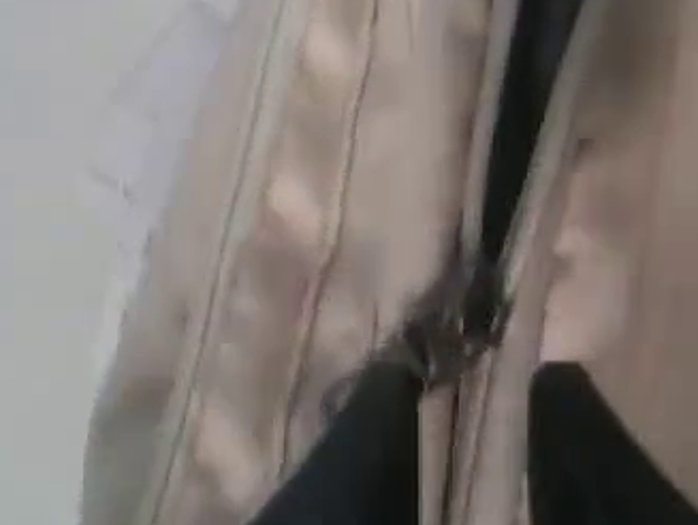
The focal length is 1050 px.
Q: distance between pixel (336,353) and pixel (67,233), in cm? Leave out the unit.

18.0

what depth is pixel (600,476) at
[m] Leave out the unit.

0.090

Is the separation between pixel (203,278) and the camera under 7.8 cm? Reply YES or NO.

NO

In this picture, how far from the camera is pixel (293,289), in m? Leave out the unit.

0.185

